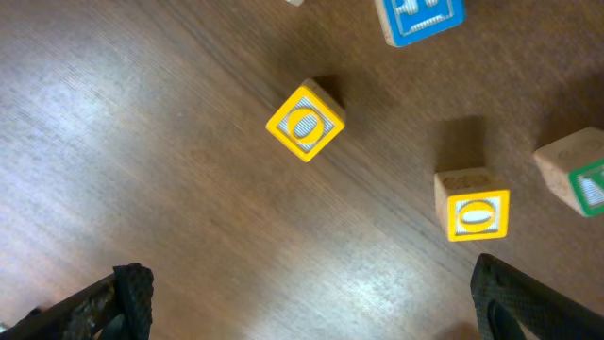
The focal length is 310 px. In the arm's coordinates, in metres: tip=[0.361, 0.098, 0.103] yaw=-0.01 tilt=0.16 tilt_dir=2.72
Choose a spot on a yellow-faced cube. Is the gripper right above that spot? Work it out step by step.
Yellow-faced cube: pixel (305, 124)
Spot straight below the gripper: (325, 157)
Error right in the image ~ -0.009 m
Error up in the image ~ 0.029 m
Image right, in the arm's axes = (cos(yaw), sin(yaw)) = (cos(-0.01), sin(-0.01)) = (1.000, -0.010)
Image up, in the arm's axes = (-sin(yaw), cos(yaw)) = (0.010, 1.000)
Move = error right * image right + error up * image up = -0.009 * (1.000, -0.010) + 0.029 * (0.010, 1.000) = (-0.009, 0.029) m
Goal = tip + move = (0.361, 0.098) + (-0.009, 0.029) = (0.352, 0.127) m
Distance to move = sqrt((-0.009)**2 + 0.029**2) = 0.030 m
Lined up (within 0.02 m)? 0.030 >= 0.02, so no
